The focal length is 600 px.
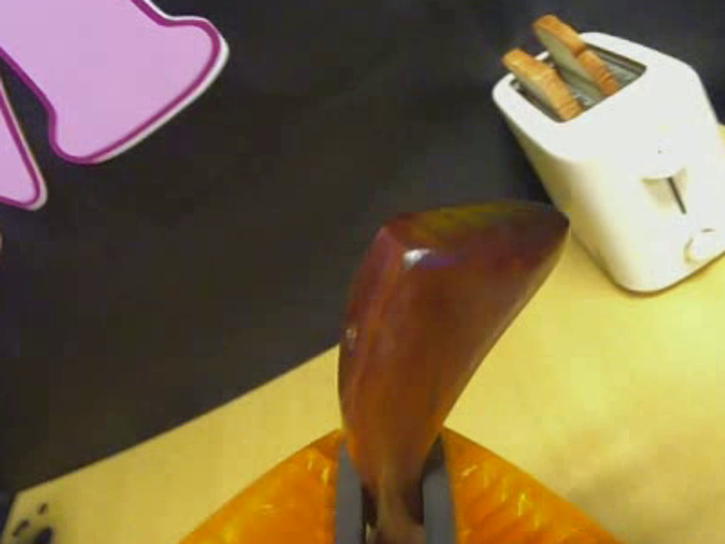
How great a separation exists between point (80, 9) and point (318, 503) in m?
0.38

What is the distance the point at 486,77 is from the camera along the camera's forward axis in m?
0.48

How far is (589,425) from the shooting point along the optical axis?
0.38 metres

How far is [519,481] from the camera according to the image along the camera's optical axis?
0.12 meters

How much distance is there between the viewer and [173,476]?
2.076 ft

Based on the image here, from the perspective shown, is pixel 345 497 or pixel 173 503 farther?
pixel 173 503

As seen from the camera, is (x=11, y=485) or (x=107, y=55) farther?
(x=11, y=485)

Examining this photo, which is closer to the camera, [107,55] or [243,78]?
[107,55]

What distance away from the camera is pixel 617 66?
0.41m

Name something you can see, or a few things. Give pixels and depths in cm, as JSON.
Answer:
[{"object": "white toaster", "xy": [631, 160], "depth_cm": 34.2}, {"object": "dark wooden spoon", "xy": [441, 296], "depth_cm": 9.5}]

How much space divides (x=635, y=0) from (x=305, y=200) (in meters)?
0.37

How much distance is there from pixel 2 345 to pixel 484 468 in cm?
55.5

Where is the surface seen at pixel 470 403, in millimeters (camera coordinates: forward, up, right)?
(472, -127, 89)

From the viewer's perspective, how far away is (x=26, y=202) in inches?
16.02

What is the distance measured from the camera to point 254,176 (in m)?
0.47

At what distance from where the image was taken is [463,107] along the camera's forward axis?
1.606 ft

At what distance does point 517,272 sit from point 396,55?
15.41 inches

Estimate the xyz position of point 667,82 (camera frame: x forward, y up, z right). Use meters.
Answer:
(0.334, 0.139, 0.209)
